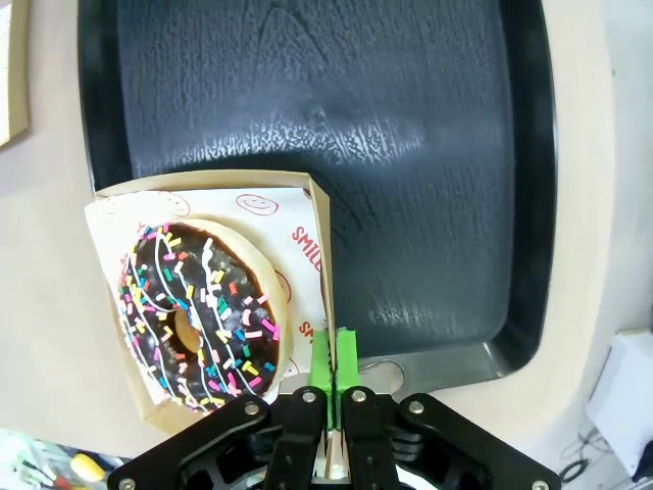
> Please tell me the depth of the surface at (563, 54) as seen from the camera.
Its depth is about 0.193 metres.
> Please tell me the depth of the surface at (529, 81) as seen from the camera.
Its depth is about 0.188 metres.
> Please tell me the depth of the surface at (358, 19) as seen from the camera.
Its depth is about 0.187 metres.
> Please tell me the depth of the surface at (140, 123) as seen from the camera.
Its depth is about 0.204 metres.
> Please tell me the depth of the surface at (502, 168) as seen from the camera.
Its depth is about 0.216 metres.
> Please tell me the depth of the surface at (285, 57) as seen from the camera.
Its depth is about 0.194 metres.
